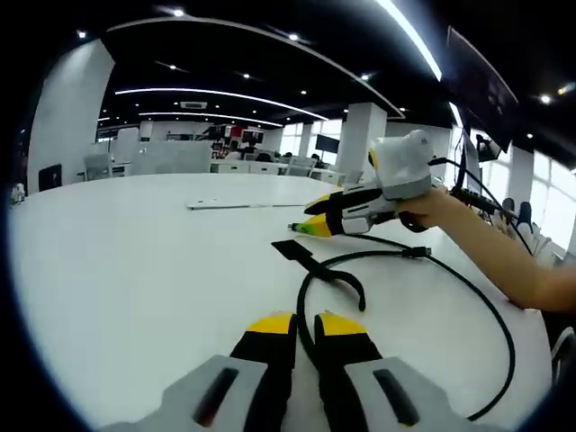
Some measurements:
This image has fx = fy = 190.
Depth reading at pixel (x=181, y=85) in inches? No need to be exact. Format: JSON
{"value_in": 126}
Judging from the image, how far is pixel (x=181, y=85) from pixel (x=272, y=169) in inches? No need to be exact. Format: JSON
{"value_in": 156}
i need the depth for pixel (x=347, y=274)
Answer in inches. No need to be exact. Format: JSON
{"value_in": 7}
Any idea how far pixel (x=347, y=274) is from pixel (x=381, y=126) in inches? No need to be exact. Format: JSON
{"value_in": 190}
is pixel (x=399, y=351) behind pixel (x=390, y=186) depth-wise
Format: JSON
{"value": false}
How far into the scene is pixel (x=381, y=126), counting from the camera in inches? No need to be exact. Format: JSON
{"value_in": 155}
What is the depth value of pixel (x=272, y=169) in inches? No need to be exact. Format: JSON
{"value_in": 102}
